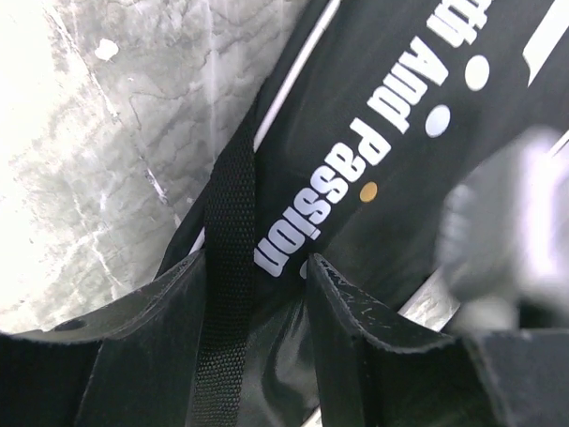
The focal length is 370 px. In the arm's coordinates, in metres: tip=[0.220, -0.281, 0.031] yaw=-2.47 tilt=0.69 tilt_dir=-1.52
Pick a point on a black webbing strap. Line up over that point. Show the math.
Black webbing strap: at (231, 194)
Spot straight below the gripper: (256, 259)
Gap right in the image ≈ -0.009 m
Gap up in the image ≈ 0.026 m
Image right, in the arm's axes = (cos(yaw), sin(yaw)) = (cos(-2.47), sin(-2.47)) = (-0.783, -0.622)
Image up, in the arm's axes = (-sin(yaw), cos(yaw)) = (0.622, -0.783)
Move = gap right · image right + gap up · image up = -0.009 · (-0.783, -0.622) + 0.026 · (0.622, -0.783) = (0.023, -0.015) m
Target = tip + move = (0.220, -0.281) + (0.023, -0.015) = (0.243, -0.296) m
Length of the move = √(0.023² + (-0.015)²) = 0.027 m
Lined up already (within 0.02 m)? 0.027 ≥ 0.02, so no
